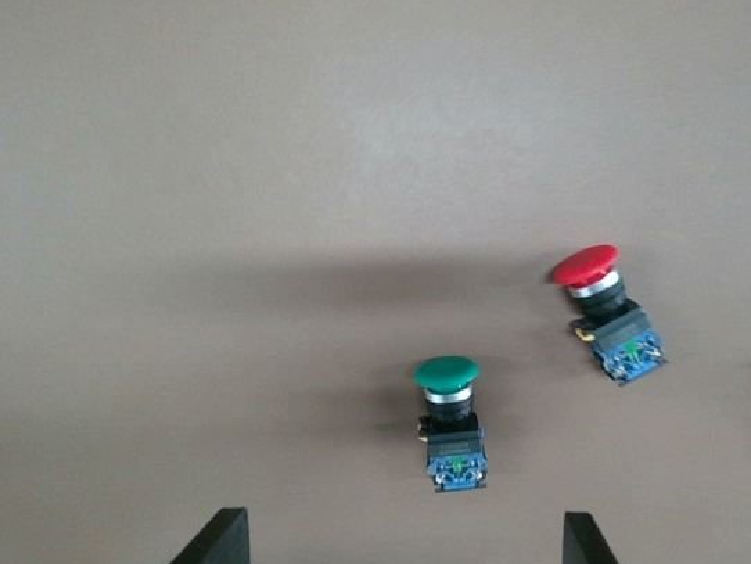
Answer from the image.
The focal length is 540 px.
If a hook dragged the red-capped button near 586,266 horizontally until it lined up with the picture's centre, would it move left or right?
left

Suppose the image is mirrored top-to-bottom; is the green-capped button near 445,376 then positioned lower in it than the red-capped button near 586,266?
no

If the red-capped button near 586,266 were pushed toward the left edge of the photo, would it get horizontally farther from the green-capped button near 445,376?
no

